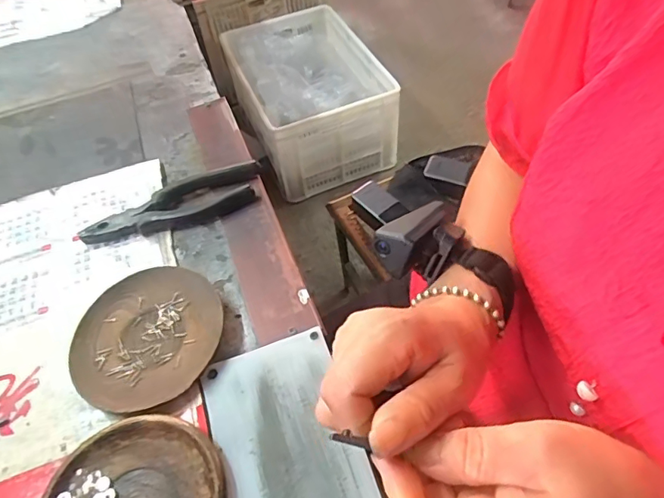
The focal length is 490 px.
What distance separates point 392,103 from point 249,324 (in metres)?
0.949

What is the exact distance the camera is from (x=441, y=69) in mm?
1710

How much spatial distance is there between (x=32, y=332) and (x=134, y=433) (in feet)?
0.464

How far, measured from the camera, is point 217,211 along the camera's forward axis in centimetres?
45.8

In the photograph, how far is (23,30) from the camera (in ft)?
2.360

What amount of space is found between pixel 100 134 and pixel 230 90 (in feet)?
3.389

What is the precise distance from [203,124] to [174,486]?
37.0cm

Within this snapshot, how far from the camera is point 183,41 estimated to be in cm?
65.8

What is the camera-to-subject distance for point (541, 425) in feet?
0.696

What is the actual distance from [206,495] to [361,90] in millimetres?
1112

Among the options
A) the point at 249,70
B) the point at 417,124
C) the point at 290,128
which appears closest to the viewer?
the point at 290,128

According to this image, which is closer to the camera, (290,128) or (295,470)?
(295,470)

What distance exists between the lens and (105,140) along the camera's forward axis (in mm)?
548

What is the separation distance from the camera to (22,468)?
34.7cm

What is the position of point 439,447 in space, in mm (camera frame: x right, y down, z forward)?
(48, 87, 219)

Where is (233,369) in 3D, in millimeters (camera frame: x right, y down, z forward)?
(-72, 88, 366)

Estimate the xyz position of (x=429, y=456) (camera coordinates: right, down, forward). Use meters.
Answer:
(0.043, 0.091, 0.219)

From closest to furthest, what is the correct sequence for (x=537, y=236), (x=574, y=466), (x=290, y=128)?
(x=574, y=466)
(x=537, y=236)
(x=290, y=128)

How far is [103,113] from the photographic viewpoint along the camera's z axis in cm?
58.1

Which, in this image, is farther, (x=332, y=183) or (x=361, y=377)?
(x=332, y=183)

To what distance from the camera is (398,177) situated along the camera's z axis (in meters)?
0.918

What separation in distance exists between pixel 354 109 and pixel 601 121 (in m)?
1.004

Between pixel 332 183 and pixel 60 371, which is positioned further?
pixel 332 183
